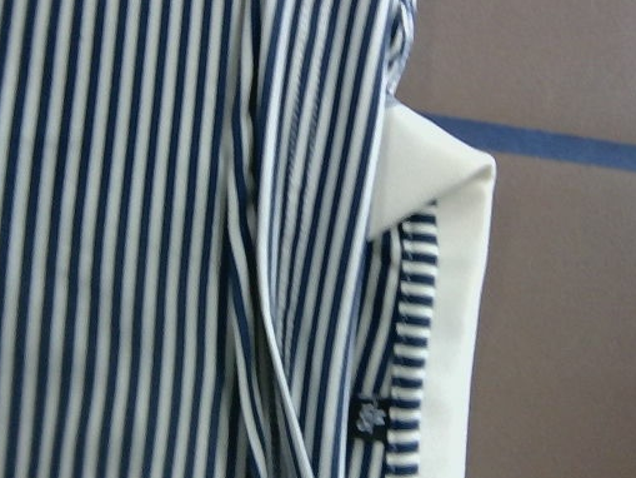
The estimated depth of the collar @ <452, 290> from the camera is 20 cm.
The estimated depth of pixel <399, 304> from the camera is 19 cm.
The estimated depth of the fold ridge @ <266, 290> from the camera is 18 cm.
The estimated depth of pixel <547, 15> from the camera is 21 cm.
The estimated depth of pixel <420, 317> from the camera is 19 cm.
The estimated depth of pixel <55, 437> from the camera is 16 cm.
